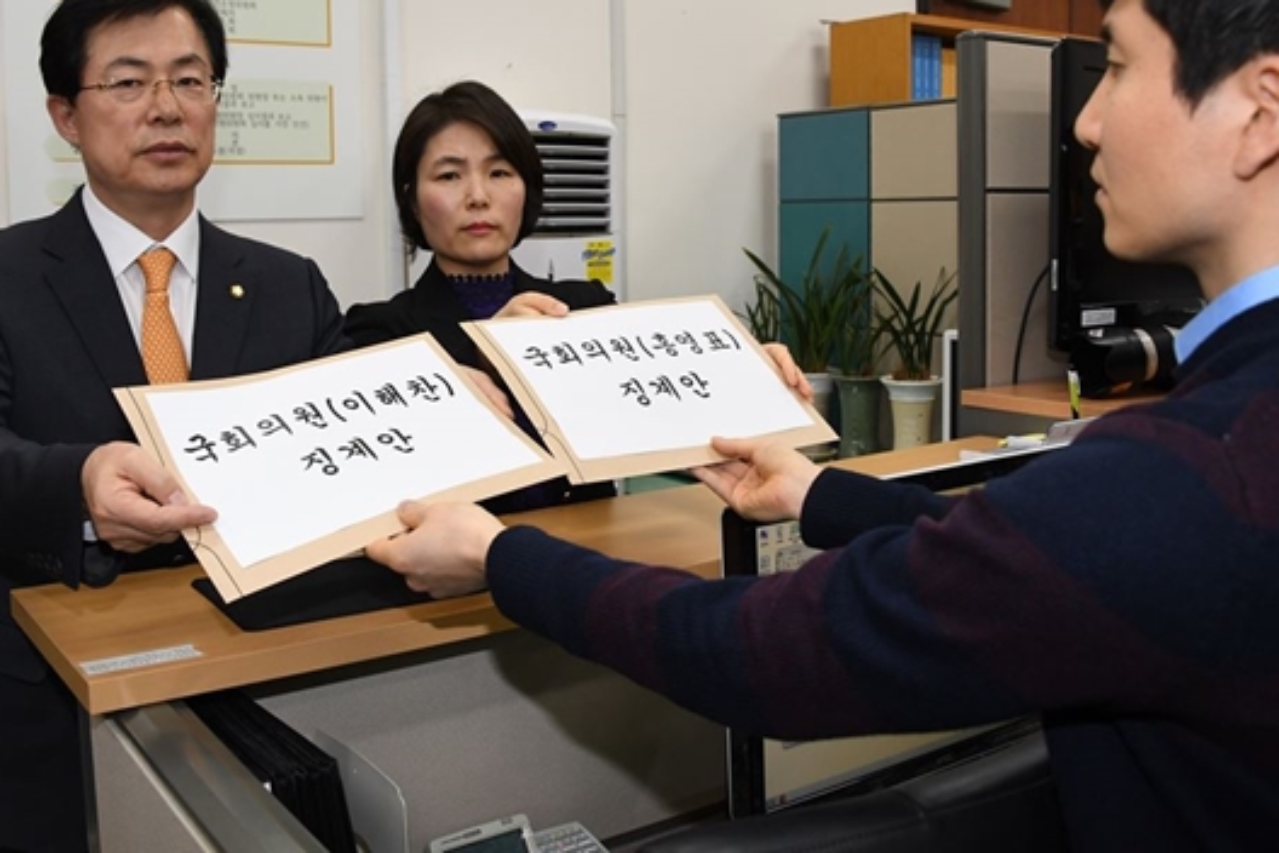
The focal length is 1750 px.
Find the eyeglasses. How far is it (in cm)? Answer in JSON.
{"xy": [178, 86], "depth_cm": 193.4}
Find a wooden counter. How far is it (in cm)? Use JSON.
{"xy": [354, 636], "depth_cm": 149.9}
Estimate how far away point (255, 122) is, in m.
3.16
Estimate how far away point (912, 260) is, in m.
3.62
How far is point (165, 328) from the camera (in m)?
1.89
